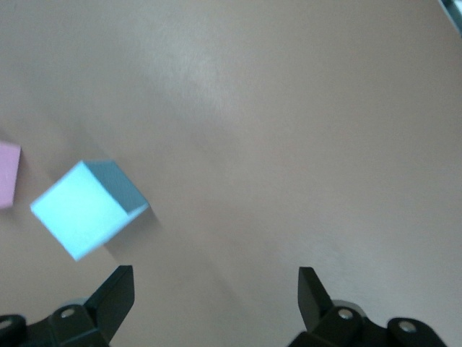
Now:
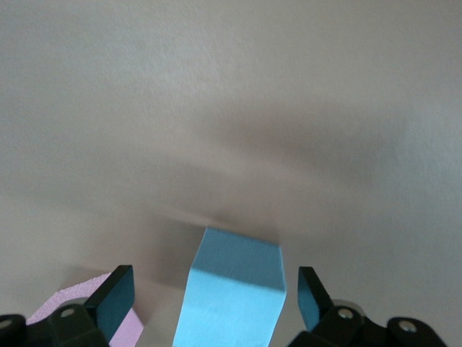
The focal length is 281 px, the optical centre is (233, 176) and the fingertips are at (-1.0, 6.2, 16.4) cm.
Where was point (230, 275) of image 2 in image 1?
[104, 184]
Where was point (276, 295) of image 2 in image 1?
[122, 211]
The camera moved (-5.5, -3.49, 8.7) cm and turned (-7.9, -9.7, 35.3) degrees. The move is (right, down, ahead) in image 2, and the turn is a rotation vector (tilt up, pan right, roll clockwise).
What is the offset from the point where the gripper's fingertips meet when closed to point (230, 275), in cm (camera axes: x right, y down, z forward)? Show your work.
In image 1: (104, 184)
Lens distortion: small
With the camera's turn undone = (104, 184) rotated by (7.9, 9.7, -35.3) degrees = (171, 203)
Shift in y = 203 - 275 = -72 px
Pixels from centre = 203 - 176 = 27 px
Depth = (focal length * move down - pixels from centre * move ahead) / shift = (281 * (-3.49) - 27 * 8.7) / (-72) = (-980.69 - 234.9) / (-72) = -1215.59 / (-72) = 16.9 cm
Right of the camera = (x - centre x) * depth / focal length = (230 - 233) * 16.9 / 281 = -0.2 cm
Down from the camera = (y - centre y) * depth / focal length = (275 - 176) * 16.9 / 281 = 6.0 cm
Offset = (right, down, depth) - fingertips = (-0.2, 6.0, 16.9) - (-1.0, 6.2, 16.4) = (0.8, -0.2, 0.5) cm
Is that point where the fingertips would close? yes
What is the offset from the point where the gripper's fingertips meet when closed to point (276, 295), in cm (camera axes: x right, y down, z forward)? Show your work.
In image 1: (122, 211)
Lens distortion: small
With the camera's turn undone = (122, 211) rotated by (7.9, 9.7, -35.3) degrees = (199, 214)
Shift in y = 214 - 295 = -81 px
Pixels from centre = 214 - 176 = 38 px
Depth = (focal length * move down - pixels from centre * move ahead) / shift = (281 * (-3.49) - 38 * 8.7) / (-81) = (-980.69 - 330.6) / (-81) = -1311.29 / (-81) = 16.2 cm
Right of the camera = (x - centre x) * depth / focal length = (276 - 233) * 16.2 / 281 = 2.5 cm
Down from the camera = (y - centre y) * depth / focal length = (295 - 176) * 16.2 / 281 = 6.9 cm
Offset = (right, down, depth) - fingertips = (2.5, 6.9, 16.2) - (-1.0, 6.2, 16.4) = (3.5, 0.7, -0.2) cm
Is that point where the fingertips would close? maybe
